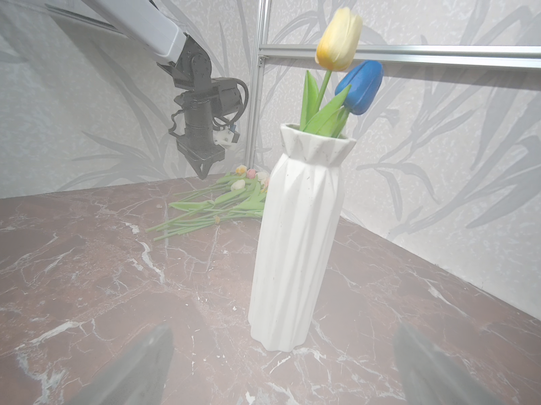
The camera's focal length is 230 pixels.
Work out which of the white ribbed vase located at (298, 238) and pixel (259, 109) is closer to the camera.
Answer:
the white ribbed vase located at (298, 238)
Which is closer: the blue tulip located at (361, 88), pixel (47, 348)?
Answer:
the blue tulip located at (361, 88)
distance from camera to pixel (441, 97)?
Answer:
approximately 47.5 centimetres
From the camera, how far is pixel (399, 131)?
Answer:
approximately 54.6 centimetres
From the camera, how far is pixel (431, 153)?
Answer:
approximately 50.3 centimetres
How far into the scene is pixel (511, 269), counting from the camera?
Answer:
approximately 43.2 centimetres
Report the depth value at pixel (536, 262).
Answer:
approximately 40.6 centimetres
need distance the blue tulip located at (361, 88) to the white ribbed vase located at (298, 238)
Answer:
approximately 13.5 centimetres
